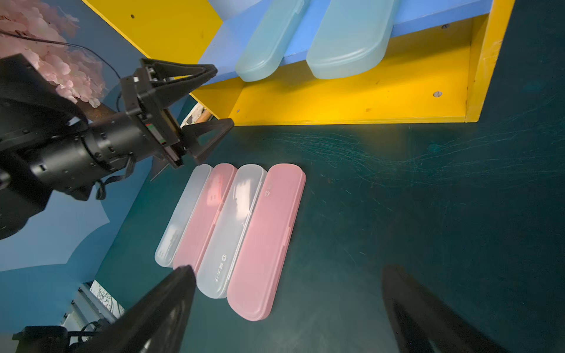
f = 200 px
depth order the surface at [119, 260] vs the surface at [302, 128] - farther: the surface at [119, 260]
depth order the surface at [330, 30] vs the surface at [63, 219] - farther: the surface at [63, 219]
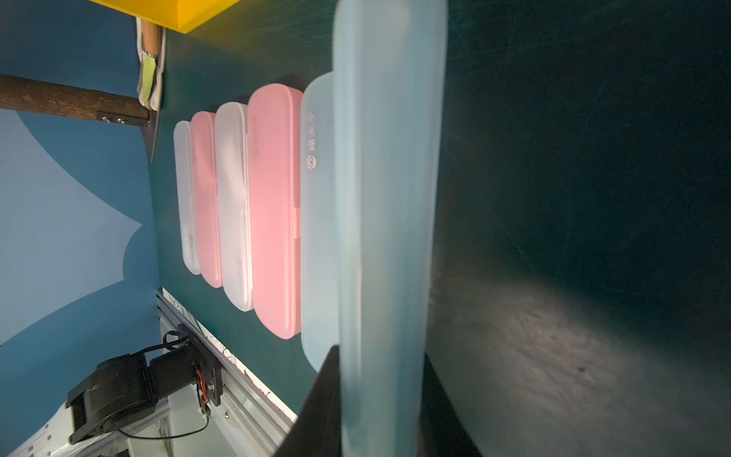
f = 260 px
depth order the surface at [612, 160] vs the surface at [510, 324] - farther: the surface at [510, 324]
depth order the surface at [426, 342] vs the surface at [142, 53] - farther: the surface at [142, 53]
